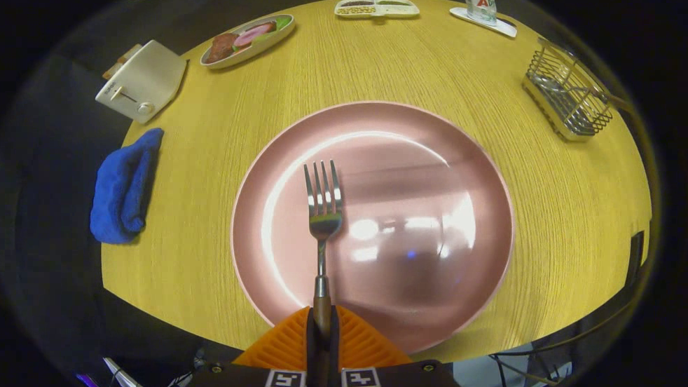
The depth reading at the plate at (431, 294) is 5 inches.
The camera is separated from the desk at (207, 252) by 8 inches.
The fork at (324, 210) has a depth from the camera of 6 inches.
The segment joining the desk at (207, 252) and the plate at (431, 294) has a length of 8 inches.
